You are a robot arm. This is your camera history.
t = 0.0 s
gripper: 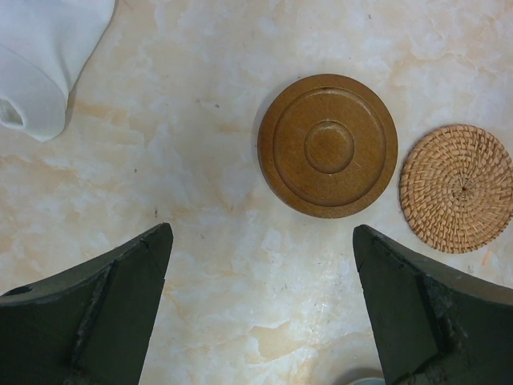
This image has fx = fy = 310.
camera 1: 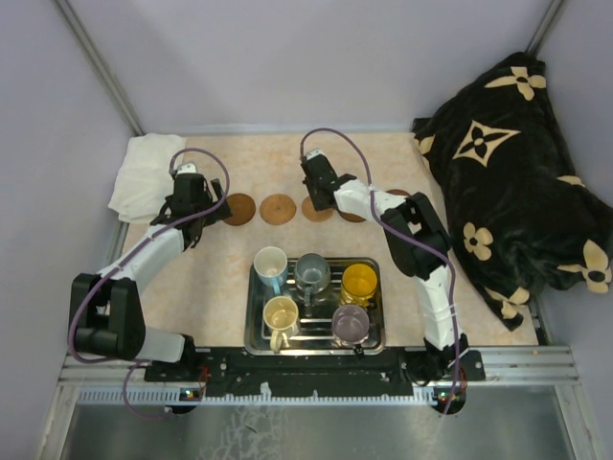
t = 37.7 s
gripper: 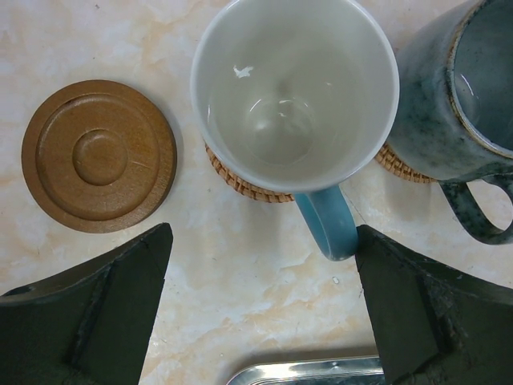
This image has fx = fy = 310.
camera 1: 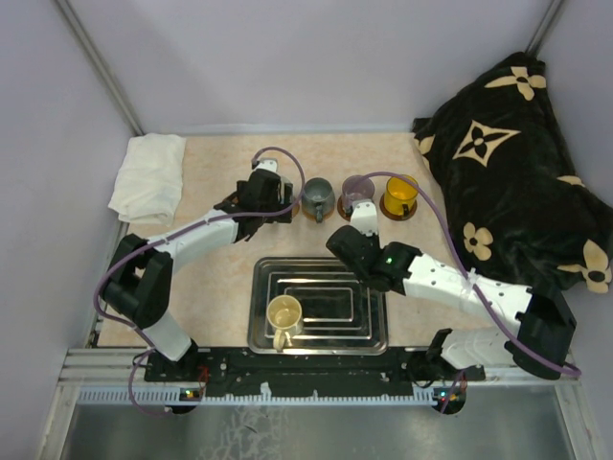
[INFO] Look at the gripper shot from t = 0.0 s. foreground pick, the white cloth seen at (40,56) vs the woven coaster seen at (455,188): The white cloth
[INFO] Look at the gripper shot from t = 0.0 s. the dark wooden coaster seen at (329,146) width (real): 10.7 cm
